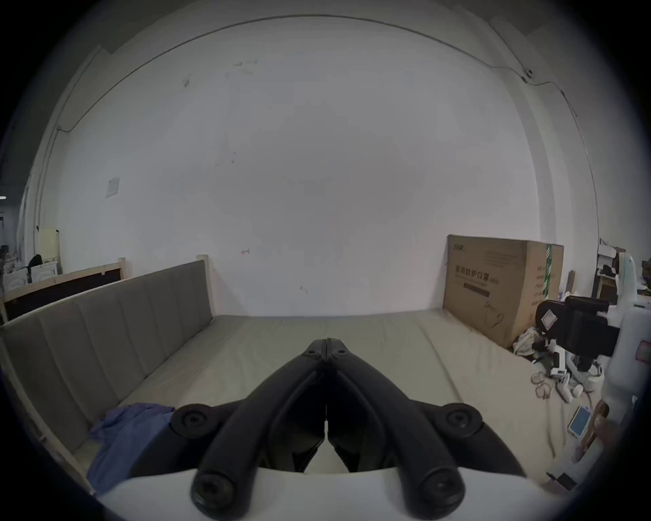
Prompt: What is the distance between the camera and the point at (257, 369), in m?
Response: ~0.60 metres

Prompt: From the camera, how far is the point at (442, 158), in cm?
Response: ~101 centimetres

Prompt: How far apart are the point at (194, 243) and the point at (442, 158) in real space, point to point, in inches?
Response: ~66 inches

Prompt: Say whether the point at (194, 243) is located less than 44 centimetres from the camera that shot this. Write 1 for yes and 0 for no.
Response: 0

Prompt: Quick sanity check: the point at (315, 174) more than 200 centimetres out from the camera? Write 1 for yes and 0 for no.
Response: 0

